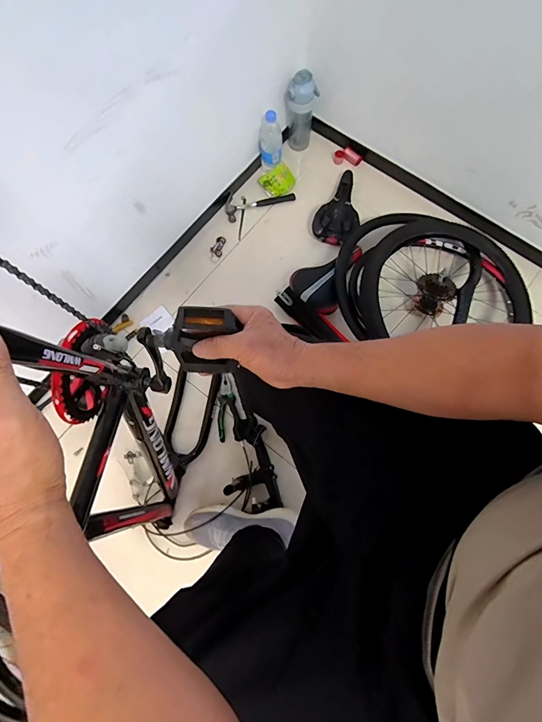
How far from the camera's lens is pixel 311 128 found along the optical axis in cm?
122.8

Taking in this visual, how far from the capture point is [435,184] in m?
1.138

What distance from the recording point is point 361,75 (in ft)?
3.287

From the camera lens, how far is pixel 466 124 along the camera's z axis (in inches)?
37.34

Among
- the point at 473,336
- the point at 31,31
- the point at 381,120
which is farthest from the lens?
the point at 381,120

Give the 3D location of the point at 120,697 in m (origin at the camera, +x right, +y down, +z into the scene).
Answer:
(-0.077, 0.172, 0.187)

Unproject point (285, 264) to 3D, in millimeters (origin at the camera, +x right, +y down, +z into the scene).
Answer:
(44, -300, 1139)

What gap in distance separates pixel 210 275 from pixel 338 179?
547 mm

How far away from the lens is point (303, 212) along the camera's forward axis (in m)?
1.179

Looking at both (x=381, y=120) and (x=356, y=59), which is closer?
(x=356, y=59)

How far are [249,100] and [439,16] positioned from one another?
0.487 metres

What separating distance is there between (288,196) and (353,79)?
0.346 meters

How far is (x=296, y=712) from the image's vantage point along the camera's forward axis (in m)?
0.384

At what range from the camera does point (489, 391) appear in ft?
1.097

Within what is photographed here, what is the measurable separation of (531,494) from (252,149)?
3.784ft

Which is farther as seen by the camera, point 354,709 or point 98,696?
point 354,709

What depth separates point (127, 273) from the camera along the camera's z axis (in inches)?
40.48

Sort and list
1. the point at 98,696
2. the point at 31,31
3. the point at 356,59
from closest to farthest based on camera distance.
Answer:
1. the point at 98,696
2. the point at 31,31
3. the point at 356,59

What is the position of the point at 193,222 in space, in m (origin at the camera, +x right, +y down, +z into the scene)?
(-0.240, -0.427, 1.129)

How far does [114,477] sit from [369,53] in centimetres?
127.3

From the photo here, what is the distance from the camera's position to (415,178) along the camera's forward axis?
117.1 centimetres

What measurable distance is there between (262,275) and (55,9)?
720 mm

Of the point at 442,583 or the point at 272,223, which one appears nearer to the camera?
the point at 442,583
